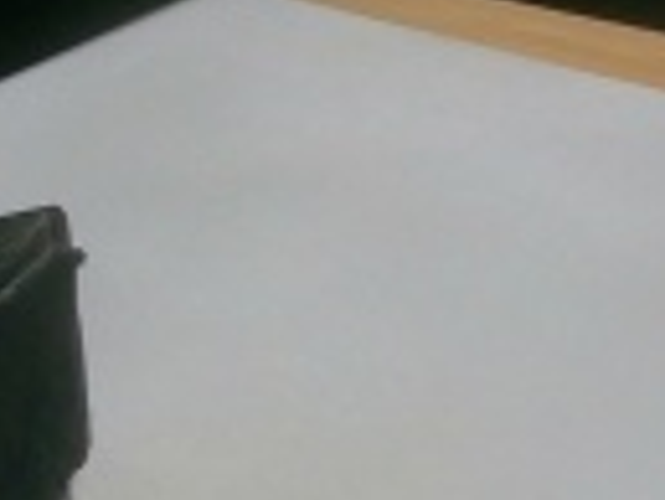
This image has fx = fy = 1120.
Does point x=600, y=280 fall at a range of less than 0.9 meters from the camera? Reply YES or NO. YES
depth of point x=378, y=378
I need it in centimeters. 39.5 centimeters
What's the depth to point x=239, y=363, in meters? 0.419 meters
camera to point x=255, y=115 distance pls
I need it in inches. 23.3 inches
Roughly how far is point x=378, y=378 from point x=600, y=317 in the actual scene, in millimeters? 83 millimeters
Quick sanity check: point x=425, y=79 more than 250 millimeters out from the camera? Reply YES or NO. YES
